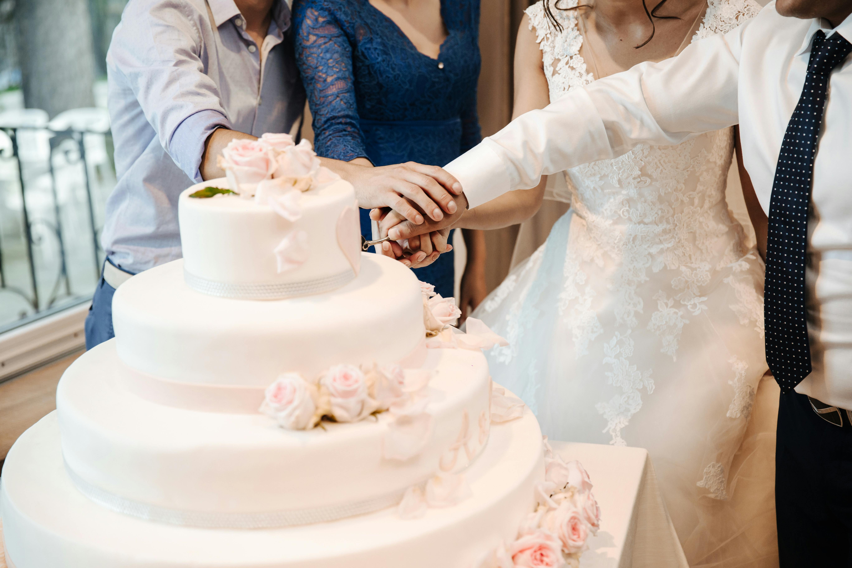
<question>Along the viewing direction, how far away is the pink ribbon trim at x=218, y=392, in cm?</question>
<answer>102.7</answer>
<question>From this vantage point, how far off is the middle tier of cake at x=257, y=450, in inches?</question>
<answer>39.1</answer>
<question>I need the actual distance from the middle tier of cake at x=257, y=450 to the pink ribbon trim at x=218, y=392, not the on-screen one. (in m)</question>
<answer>0.073</answer>
